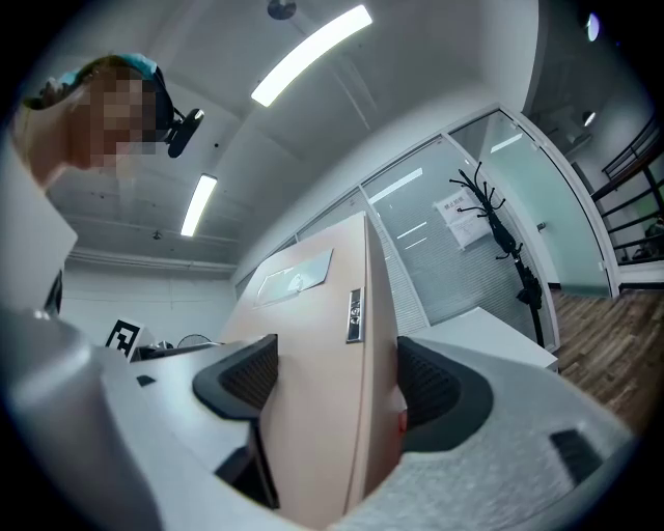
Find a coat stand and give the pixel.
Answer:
(503, 244)

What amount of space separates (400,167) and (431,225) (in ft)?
2.307

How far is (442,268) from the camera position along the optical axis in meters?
1.161

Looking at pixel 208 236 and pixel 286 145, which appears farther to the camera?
pixel 208 236

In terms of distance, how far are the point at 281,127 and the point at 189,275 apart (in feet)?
10.329

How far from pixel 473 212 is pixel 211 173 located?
335.9cm

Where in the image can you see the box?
[323,395]

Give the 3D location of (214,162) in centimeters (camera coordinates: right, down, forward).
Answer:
(-184.1, -150.4, 179.3)

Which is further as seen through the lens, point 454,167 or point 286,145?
point 286,145

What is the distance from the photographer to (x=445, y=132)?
112.1 cm

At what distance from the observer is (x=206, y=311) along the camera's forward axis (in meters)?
2.411

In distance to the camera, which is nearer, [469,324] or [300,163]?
[469,324]

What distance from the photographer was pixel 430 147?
4.062 ft

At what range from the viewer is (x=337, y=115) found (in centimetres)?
180.5

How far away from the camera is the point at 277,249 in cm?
230.8

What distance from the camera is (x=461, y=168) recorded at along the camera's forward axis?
107.8cm

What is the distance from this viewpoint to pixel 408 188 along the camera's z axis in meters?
1.364

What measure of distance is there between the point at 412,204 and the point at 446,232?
0.409 m

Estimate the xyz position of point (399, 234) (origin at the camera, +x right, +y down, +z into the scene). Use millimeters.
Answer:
(617, -239, 1388)
